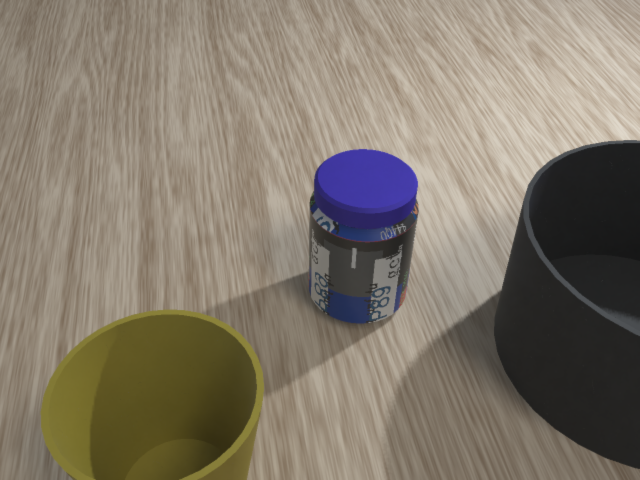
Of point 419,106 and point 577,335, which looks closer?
point 577,335

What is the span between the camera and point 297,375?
39.8 centimetres

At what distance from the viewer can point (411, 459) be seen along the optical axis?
14.18 inches

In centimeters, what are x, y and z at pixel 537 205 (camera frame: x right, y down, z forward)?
(13.0, -2.1, 41.0)

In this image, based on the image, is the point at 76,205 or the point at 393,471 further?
the point at 76,205

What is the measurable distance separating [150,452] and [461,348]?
0.19m

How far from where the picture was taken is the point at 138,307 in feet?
1.43

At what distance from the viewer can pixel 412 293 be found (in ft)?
1.47

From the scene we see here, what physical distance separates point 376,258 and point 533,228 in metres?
0.11

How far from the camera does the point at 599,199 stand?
0.44 metres

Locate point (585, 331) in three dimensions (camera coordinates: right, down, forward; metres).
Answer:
(0.125, 0.043, 0.323)

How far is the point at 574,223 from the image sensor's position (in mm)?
450

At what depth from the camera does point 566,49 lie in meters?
0.70

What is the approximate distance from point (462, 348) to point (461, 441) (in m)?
0.06

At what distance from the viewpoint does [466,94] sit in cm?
63.5

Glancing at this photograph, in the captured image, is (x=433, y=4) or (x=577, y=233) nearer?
(x=577, y=233)

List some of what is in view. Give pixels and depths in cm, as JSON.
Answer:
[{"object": "jar", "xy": [361, 234], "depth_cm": 37.4}]

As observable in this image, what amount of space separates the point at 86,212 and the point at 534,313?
1.062ft
